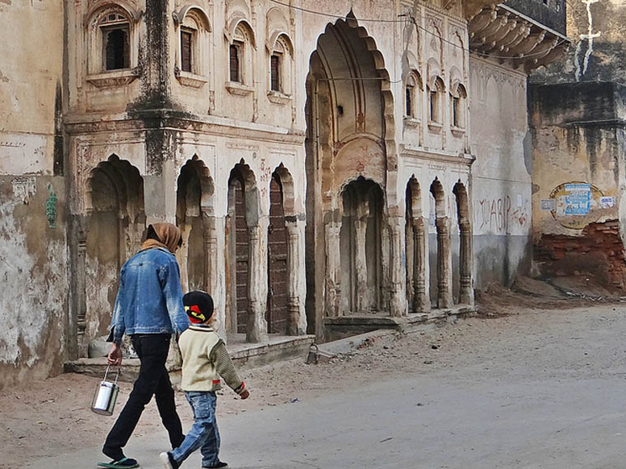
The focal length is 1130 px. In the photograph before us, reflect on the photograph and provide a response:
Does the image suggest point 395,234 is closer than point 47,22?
No

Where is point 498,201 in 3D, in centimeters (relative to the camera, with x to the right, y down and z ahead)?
(369, -67, 2240)

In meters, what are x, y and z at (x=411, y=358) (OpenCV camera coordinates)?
(1.22, 1.54, 14.02)

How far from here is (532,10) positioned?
929 inches

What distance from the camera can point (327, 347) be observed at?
46.2 ft

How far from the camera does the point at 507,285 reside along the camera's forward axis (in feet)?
74.6

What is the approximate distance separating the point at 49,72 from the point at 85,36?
57 cm

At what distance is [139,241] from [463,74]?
320 inches

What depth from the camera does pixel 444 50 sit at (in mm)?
17628

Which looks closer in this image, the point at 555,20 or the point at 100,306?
the point at 100,306

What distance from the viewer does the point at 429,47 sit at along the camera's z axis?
56.1ft

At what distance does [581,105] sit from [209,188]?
14.3 meters

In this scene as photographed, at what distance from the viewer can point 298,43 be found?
13.5 metres

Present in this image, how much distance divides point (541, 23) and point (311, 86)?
9.18m

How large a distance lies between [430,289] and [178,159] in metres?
8.83

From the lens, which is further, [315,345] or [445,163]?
[445,163]

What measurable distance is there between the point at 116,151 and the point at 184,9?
1570 millimetres

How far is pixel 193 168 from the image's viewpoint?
12.8 metres

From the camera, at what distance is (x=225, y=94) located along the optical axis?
12031 millimetres

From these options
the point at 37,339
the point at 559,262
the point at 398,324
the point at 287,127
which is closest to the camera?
the point at 37,339

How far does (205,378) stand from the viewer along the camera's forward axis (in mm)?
6971

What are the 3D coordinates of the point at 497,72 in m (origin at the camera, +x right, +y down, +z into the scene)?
(3.70, -3.26, 22.53)

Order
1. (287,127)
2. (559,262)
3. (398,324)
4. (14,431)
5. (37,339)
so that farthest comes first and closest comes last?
(559,262) → (398,324) → (287,127) → (37,339) → (14,431)
